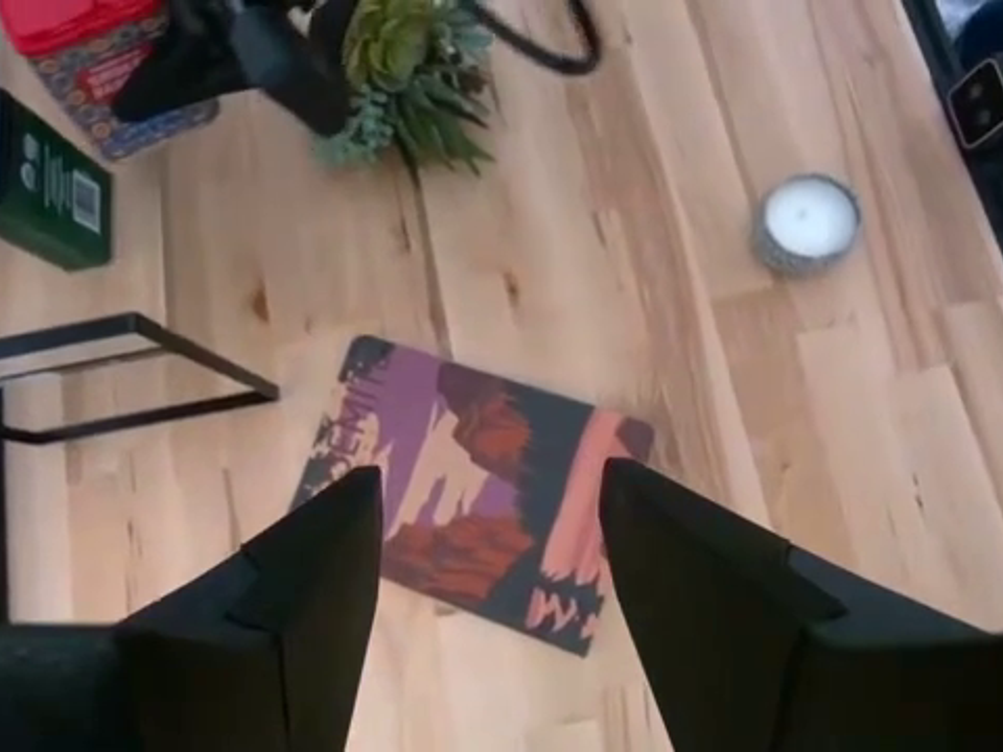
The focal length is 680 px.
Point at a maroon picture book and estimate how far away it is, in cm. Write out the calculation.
Position in the image: (481, 491)
Edge pixels: (433, 598), (504, 379)
Apparent size = sqrt((504 - 433)**2 + (598 - 379)**2) = 230 px
Real size ~ 15.2 cm
Depth = focal length * real size / apparent size = 680 * 15.2 / 230 = 44.9 cm
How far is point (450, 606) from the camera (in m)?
0.444
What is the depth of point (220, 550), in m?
0.476
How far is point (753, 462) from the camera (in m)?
0.435
